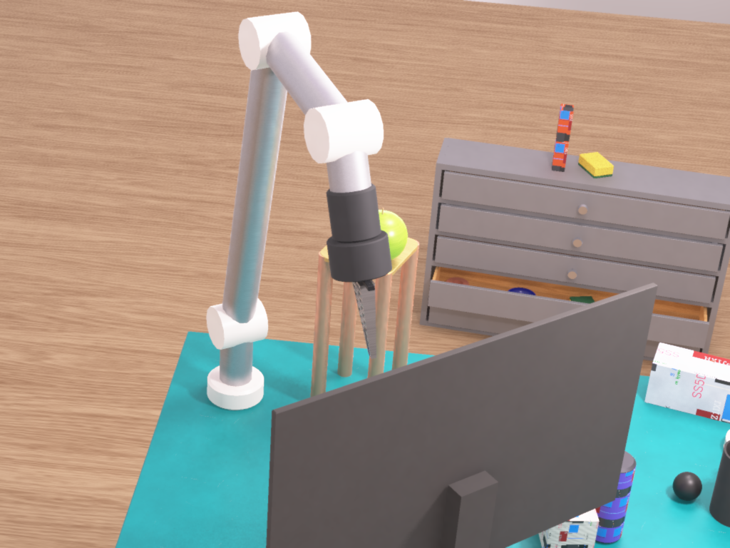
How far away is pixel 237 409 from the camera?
2235 mm

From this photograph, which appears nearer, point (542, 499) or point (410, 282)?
point (542, 499)

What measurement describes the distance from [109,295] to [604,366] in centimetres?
264.1

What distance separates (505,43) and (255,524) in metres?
4.41

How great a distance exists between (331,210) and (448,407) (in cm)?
30.0

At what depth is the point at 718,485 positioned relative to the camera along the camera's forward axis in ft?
6.78

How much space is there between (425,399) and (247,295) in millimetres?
621

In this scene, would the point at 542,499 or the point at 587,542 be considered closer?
the point at 542,499

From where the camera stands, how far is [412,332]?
410.6 cm

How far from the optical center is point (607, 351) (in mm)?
1728

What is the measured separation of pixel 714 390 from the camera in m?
2.28

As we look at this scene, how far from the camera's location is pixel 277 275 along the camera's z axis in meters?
4.33

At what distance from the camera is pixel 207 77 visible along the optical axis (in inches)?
220.56

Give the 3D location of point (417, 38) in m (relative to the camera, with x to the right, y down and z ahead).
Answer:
(0.224, -1.006, 6.115)

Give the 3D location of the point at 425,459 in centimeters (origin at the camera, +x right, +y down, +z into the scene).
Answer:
(6.9, 21.1, 162.4)

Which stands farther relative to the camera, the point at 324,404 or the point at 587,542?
the point at 587,542

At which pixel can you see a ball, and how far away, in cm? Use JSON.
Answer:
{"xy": [687, 486], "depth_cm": 209.3}

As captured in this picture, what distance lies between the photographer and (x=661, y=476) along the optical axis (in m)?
2.17
